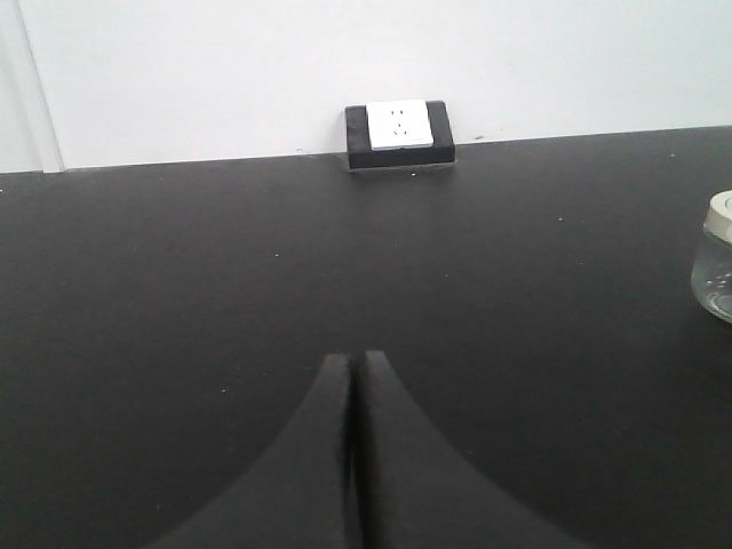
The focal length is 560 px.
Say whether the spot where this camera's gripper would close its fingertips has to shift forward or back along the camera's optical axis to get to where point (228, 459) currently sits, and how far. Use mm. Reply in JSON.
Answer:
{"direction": "forward", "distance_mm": 187}

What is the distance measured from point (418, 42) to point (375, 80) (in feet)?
0.252

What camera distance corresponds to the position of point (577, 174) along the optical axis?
0.701m

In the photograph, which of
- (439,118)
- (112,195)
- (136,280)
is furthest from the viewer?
(439,118)

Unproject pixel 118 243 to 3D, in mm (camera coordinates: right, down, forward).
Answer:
(-241, -8, 572)

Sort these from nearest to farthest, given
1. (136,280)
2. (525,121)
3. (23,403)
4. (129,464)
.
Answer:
(129,464), (23,403), (136,280), (525,121)

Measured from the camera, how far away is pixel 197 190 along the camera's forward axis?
0.710 meters

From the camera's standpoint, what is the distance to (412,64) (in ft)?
2.632

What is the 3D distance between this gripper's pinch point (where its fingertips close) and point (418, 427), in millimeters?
35

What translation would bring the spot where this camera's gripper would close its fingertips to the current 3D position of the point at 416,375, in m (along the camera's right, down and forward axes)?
(0.039, 0.051, 0.244)

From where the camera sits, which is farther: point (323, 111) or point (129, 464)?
point (323, 111)

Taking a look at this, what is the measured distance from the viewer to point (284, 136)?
0.837 metres

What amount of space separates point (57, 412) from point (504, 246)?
38.6 cm

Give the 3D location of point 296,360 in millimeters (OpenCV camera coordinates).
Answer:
(-40, 75, 383)

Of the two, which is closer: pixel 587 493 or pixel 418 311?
pixel 587 493

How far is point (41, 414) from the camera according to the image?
346 mm

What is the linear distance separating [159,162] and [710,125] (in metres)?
0.837

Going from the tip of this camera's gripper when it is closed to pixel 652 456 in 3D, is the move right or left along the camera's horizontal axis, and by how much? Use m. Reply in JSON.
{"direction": "right", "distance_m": 0.155}

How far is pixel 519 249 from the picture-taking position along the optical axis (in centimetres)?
52.1

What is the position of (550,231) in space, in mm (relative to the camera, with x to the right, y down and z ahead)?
(191, -19, 556)

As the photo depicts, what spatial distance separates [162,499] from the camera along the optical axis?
0.286 metres

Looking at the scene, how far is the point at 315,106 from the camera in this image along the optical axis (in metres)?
0.820

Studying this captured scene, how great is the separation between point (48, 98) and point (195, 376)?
0.590 meters

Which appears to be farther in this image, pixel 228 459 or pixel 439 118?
pixel 439 118

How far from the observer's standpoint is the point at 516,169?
2.399ft

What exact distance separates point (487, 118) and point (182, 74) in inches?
17.53
